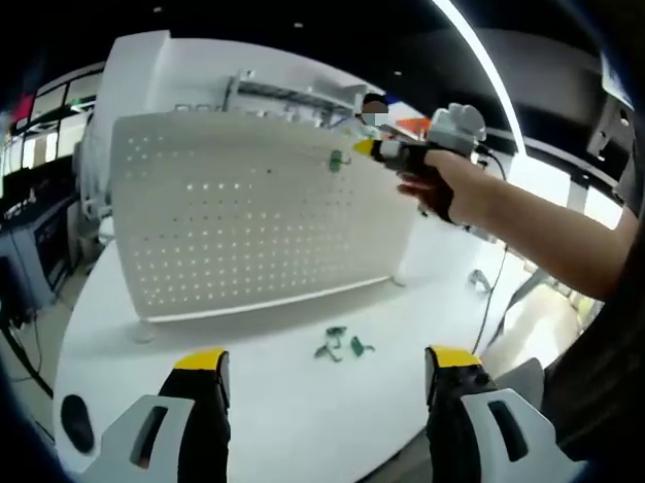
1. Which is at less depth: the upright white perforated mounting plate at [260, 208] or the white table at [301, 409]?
The white table.
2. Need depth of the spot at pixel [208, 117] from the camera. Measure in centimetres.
25.4 centimetres.
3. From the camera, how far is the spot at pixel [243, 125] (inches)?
11.3 inches.
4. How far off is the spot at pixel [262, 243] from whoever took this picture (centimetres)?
39.3 centimetres.
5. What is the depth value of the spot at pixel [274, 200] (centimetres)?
37.1 centimetres.
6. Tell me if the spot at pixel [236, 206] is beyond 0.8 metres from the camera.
No.
